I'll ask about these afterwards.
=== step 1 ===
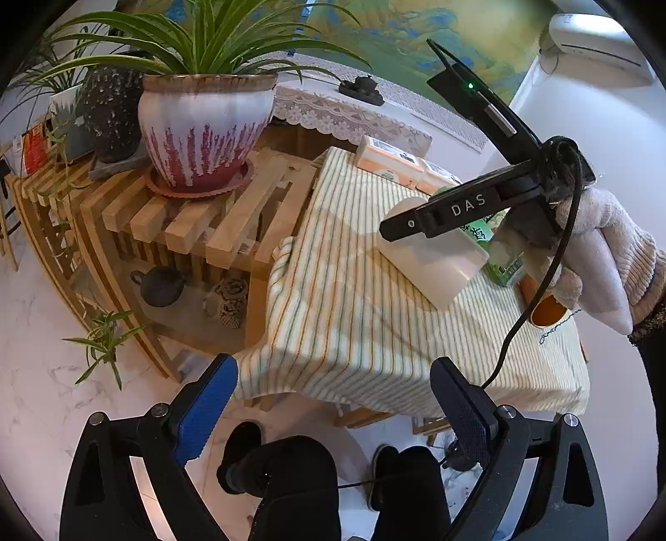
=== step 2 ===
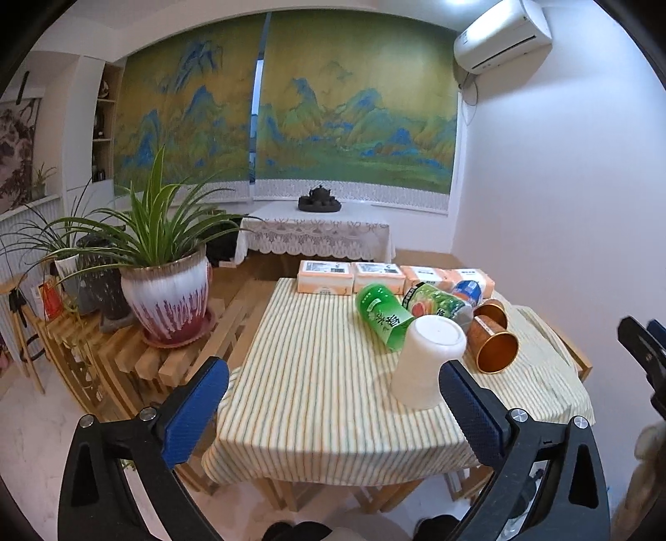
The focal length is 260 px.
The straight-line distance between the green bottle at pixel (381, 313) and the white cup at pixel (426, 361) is 14 cm.
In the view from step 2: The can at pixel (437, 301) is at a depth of 37 cm.
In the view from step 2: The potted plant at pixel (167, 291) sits 31 cm from the camera.
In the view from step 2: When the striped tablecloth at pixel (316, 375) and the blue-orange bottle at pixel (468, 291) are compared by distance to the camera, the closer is the striped tablecloth.
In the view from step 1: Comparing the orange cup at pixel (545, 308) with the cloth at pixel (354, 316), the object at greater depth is the orange cup.
